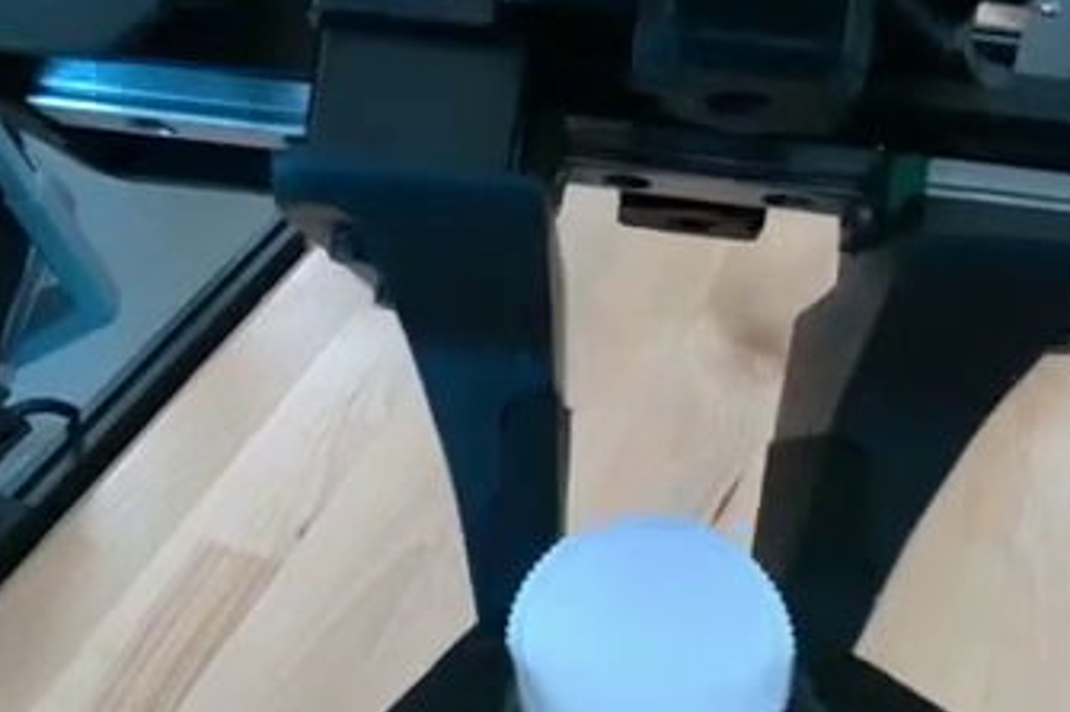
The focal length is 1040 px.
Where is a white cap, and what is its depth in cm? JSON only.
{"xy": [653, 643], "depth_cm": 9.0}
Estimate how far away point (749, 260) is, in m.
0.474
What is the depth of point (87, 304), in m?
1.044
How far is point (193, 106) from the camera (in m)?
0.120
